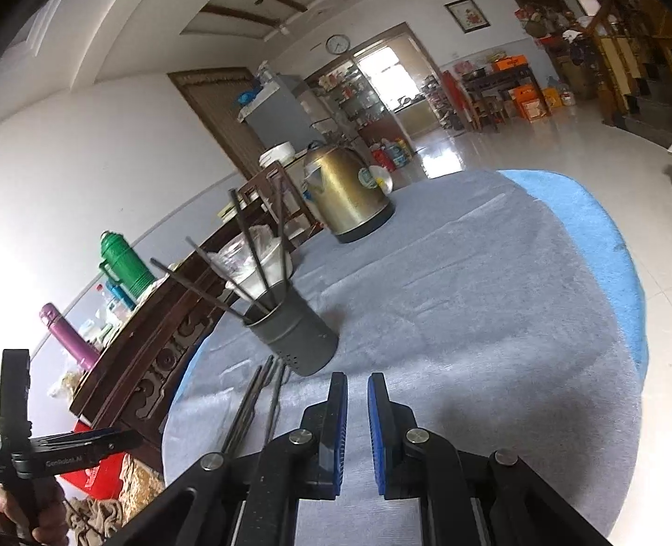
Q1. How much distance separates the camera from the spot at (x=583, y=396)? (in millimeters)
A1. ~125 mm.

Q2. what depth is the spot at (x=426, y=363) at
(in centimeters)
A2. ~24.7 cm.

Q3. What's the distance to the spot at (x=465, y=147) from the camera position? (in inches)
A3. ~113.5 in.

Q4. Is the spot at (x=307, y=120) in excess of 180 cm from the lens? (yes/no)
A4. Yes.

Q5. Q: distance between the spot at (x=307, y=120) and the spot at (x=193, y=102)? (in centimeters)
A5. ~113.9 cm.

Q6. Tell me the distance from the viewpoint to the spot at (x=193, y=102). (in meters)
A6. ~2.141 m.

